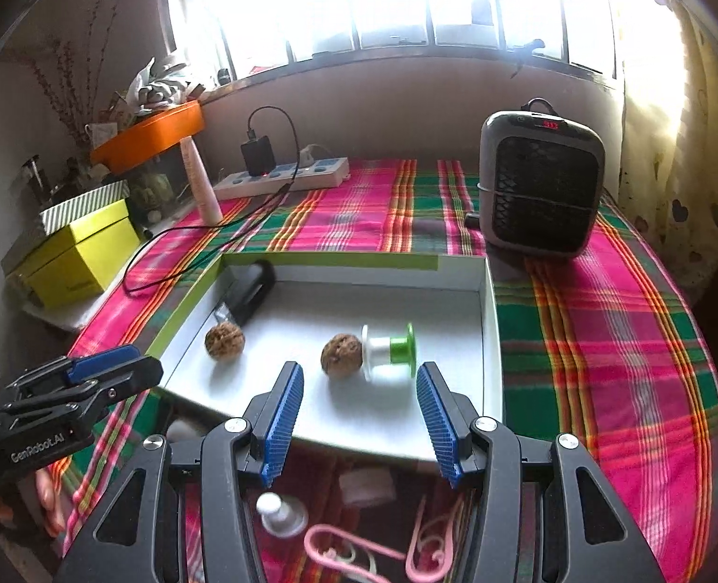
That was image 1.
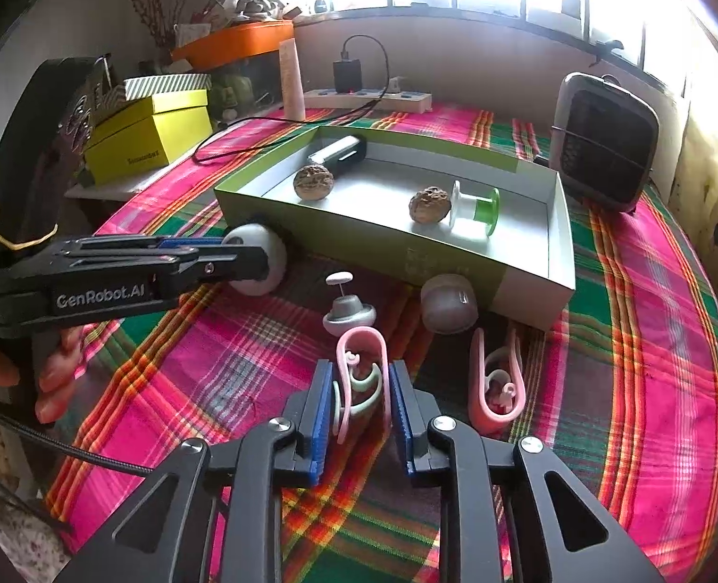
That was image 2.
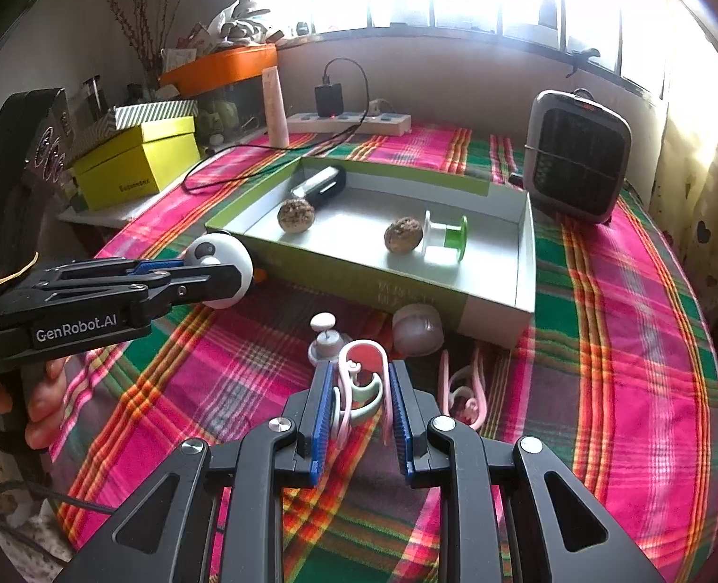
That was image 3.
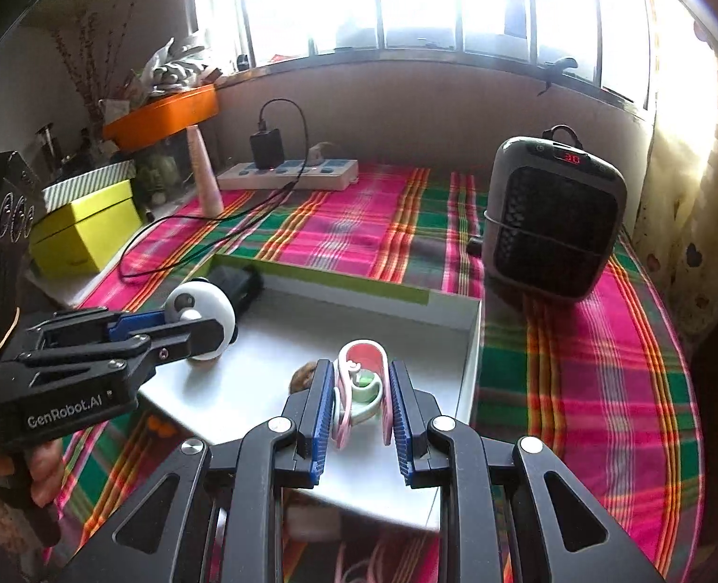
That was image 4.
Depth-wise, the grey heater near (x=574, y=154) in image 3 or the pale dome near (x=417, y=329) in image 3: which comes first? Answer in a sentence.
It looks like the pale dome is nearer.
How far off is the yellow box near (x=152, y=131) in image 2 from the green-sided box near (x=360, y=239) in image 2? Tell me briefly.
Best guess: 42.9 cm.
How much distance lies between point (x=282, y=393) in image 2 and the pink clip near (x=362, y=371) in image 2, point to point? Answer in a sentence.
It comes to 4.0 cm.
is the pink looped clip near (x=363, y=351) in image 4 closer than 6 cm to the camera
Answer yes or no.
No.
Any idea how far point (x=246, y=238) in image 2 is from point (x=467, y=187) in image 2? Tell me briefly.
Straight line: 18.4 cm.
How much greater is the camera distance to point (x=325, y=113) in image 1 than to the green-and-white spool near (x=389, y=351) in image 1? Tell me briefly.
Just about 32.3 cm.
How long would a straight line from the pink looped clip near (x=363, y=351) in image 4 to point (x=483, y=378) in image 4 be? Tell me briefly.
10.6 cm
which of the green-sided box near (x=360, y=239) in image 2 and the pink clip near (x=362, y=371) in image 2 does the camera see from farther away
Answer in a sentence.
The green-sided box is deeper.
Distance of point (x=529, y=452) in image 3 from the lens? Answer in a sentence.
The camera is 6.0 cm from point (x=529, y=452) in image 3.
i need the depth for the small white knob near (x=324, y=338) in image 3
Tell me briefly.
About 14.8 cm from the camera.
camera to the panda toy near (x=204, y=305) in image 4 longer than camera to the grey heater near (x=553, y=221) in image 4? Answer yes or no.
No.
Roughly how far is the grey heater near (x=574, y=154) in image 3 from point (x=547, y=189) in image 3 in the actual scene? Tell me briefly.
About 5.2 cm.
